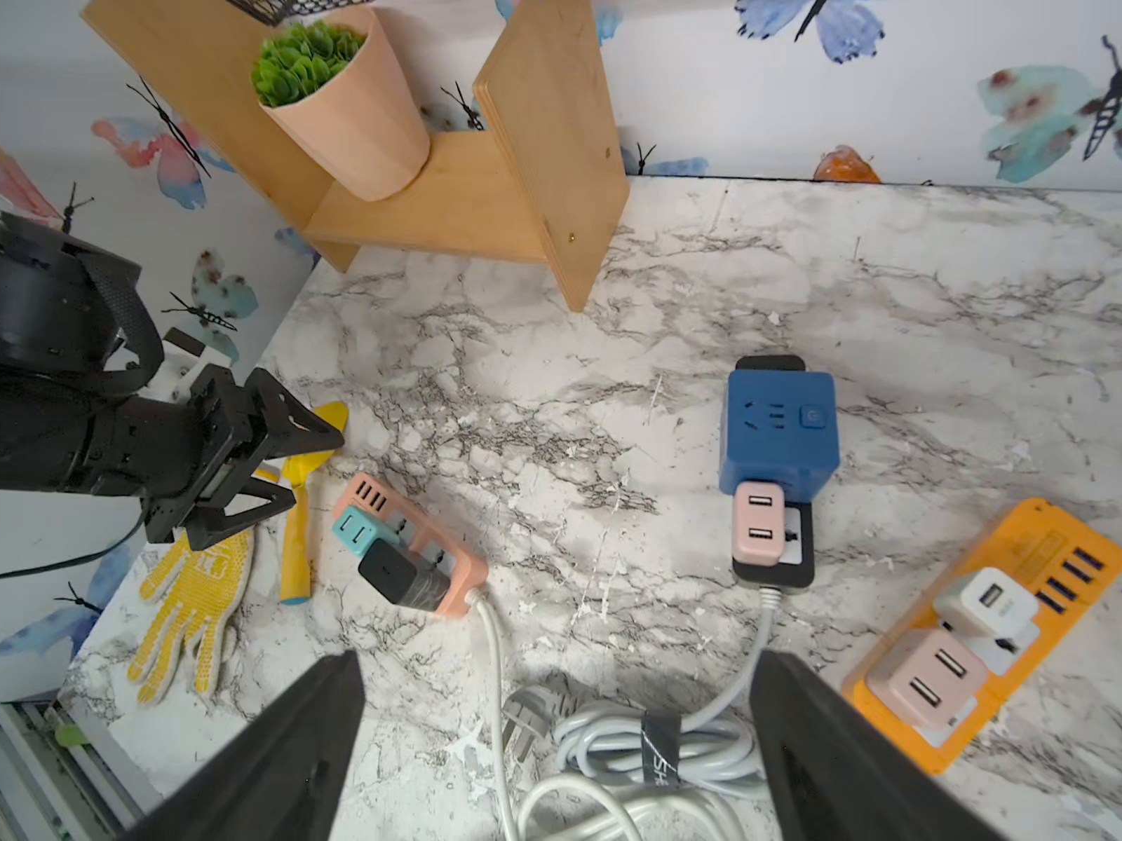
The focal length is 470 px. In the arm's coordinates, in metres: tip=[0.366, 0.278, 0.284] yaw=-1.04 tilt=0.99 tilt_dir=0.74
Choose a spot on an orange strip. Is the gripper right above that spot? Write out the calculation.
Orange strip: at (1047, 561)
Going straight down, the gripper lands at: (667, 690)
Gap right in the picture ~ 0.219 m
Gap up in the picture ~ 0.061 m
Picture right, in the arm's axes = (cos(yaw), sin(yaw)) = (cos(-1.04), sin(-1.04)) = (0.506, -0.862)
Picture up, in the arm's axes = (-sin(yaw), cos(yaw)) = (0.862, 0.506)
Move = gap right * picture right + gap up * picture up = 0.219 * (0.506, -0.862) + 0.061 * (0.862, 0.506) = (0.163, -0.158) m
Target = tip + move = (0.366, 0.278) + (0.163, -0.158) = (0.529, 0.120) m
Distance to move = sqrt(0.163**2 + (-0.158)**2) = 0.227 m
Lined up (within 0.02 m)? 0.227 >= 0.02, so no
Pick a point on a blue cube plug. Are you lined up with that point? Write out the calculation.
Blue cube plug: at (780, 429)
Going straight down, the gripper lands at: (667, 690)
Gap right in the picture ~ 0.089 m
Gap up in the picture ~ 0.126 m
Picture right, in the arm's axes = (cos(yaw), sin(yaw)) = (cos(-1.04), sin(-1.04)) = (0.506, -0.862)
Picture up, in the arm's axes = (-sin(yaw), cos(yaw)) = (0.862, 0.506)
Move = gap right * picture right + gap up * picture up = 0.089 * (0.506, -0.862) + 0.126 * (0.862, 0.506) = (0.154, -0.013) m
Target = tip + move = (0.366, 0.278) + (0.154, -0.013) = (0.520, 0.265) m
Distance to move = sqrt(0.154**2 + (-0.013)**2) = 0.155 m
Lined up (within 0.02 m)? 0.155 >= 0.02, so no
